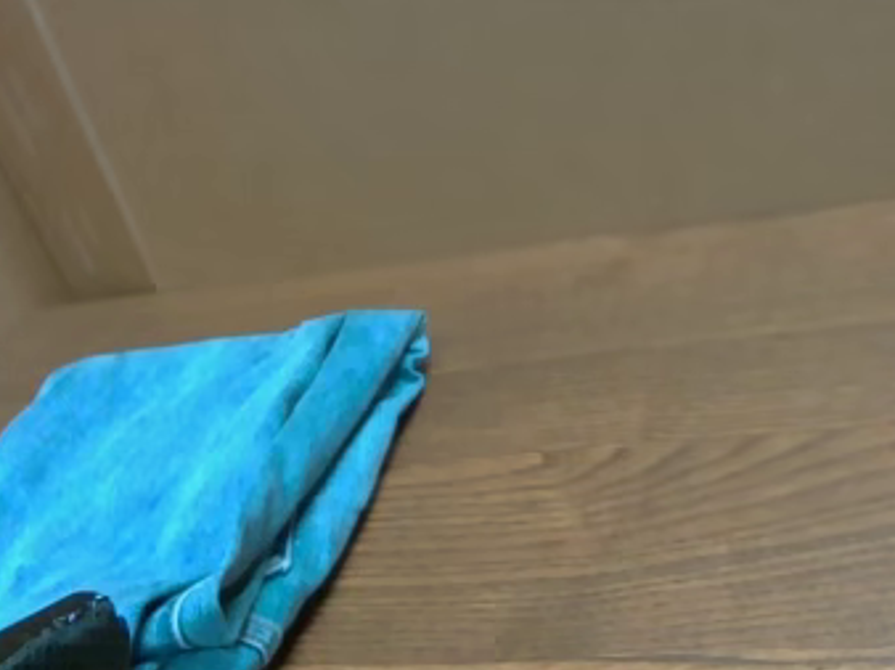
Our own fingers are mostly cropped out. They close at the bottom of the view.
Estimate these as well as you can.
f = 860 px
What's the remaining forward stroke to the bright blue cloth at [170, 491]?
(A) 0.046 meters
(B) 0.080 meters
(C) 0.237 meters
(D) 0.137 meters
(C)
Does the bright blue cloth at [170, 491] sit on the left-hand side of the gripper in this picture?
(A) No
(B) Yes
(B)
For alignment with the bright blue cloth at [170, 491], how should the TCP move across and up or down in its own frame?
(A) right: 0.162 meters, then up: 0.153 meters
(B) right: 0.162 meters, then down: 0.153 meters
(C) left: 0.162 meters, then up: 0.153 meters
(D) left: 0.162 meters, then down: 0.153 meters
(D)
